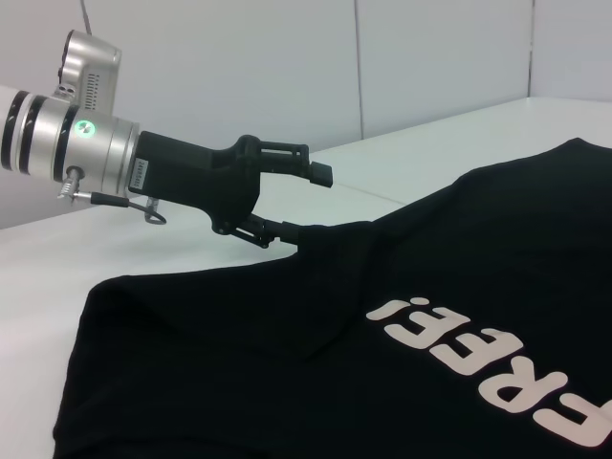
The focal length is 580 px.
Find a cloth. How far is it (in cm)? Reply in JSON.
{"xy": [438, 329], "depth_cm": 38.7}
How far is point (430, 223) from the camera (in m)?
0.568
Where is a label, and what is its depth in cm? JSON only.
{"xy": [139, 174], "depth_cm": 43.8}
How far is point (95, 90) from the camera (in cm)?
46.8
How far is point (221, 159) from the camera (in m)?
0.458
